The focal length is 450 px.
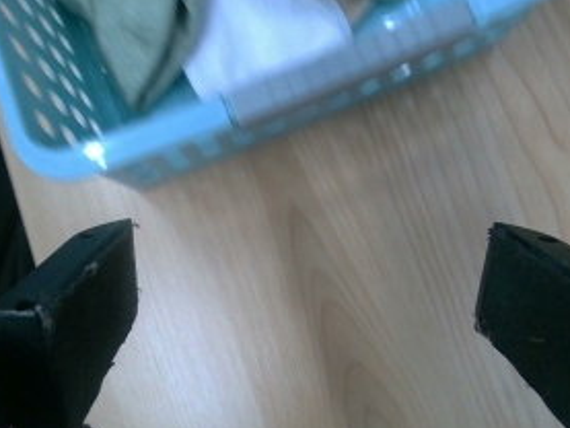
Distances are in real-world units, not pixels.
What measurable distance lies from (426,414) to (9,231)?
24.1 centimetres

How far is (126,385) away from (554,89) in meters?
0.246

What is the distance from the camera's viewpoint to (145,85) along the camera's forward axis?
0.651 ft

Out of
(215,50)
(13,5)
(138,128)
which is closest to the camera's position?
(138,128)

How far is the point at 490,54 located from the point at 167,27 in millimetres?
153

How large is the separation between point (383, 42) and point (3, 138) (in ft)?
0.633

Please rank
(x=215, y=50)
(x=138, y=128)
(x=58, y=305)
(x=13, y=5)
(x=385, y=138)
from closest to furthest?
(x=58, y=305) → (x=138, y=128) → (x=13, y=5) → (x=215, y=50) → (x=385, y=138)

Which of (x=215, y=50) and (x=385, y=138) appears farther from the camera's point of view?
(x=385, y=138)

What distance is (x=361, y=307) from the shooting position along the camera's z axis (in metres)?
0.206

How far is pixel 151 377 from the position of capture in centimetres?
20.1

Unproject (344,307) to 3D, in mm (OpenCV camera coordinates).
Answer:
(27, 43, 206)

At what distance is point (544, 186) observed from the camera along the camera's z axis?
8.42 inches

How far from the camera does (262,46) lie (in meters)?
0.200

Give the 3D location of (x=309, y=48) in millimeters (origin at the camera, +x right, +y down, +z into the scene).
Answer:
(11, -74, 202)

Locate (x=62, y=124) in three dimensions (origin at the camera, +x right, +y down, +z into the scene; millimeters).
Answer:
(-82, -33, 162)

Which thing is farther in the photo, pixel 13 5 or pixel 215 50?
pixel 215 50

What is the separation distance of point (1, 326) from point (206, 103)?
9.0cm

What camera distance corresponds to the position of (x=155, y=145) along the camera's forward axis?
13.3cm

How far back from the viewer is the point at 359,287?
207 millimetres

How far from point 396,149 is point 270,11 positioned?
0.281 feet

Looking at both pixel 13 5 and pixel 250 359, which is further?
pixel 250 359

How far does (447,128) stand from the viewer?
21.8cm

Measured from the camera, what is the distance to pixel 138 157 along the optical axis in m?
0.134
